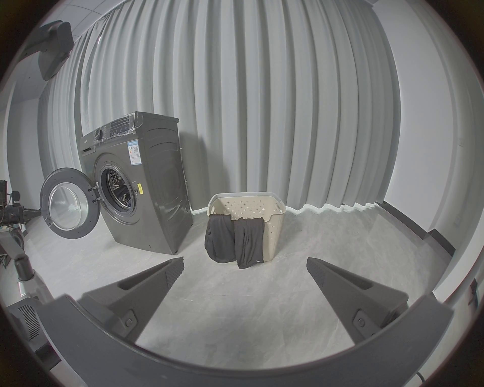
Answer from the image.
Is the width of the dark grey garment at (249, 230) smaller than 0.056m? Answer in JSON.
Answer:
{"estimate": false}
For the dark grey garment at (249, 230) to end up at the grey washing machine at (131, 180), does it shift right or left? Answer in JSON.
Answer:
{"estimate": "left"}
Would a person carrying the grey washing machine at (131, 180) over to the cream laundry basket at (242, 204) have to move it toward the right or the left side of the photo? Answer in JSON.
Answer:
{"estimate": "right"}
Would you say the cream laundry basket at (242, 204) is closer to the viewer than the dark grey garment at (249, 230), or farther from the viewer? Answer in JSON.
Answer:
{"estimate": "farther"}
